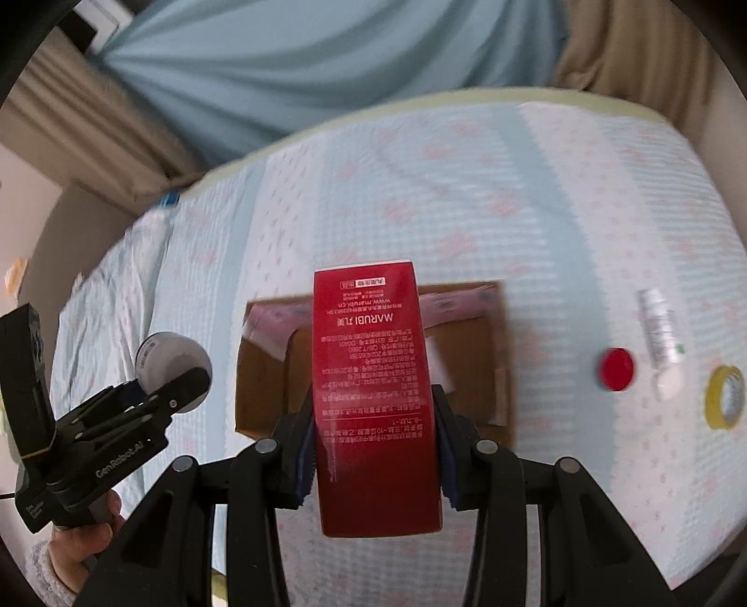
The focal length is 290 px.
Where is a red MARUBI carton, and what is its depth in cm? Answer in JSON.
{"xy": [377, 460], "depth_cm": 8.3}
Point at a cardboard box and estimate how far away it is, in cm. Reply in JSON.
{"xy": [473, 349], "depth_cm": 33.0}
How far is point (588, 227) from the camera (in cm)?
30.5
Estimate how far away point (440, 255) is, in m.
0.374
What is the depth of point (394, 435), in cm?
8.6
